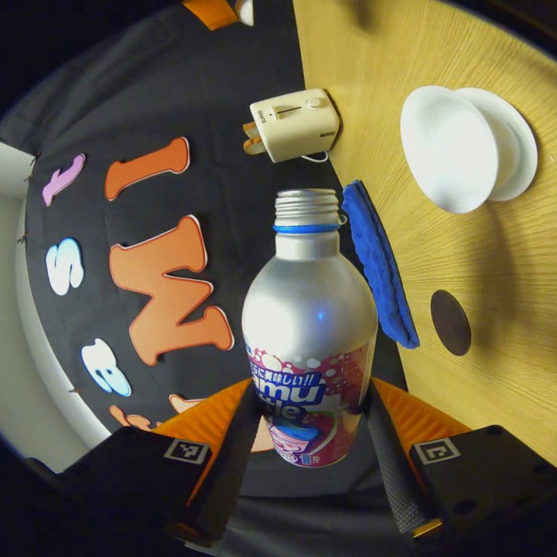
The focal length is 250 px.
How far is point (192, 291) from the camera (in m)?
0.57
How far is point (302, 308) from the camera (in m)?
0.09
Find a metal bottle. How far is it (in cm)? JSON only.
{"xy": [309, 308], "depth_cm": 8.9}
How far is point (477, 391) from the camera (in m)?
0.21
